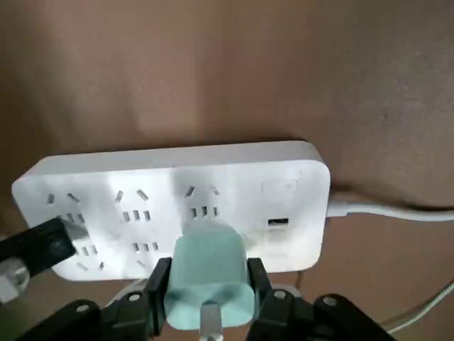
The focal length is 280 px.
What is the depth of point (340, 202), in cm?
17.7
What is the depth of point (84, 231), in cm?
16.9
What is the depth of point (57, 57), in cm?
14.5
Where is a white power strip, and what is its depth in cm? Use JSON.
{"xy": [135, 200], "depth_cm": 15.9}
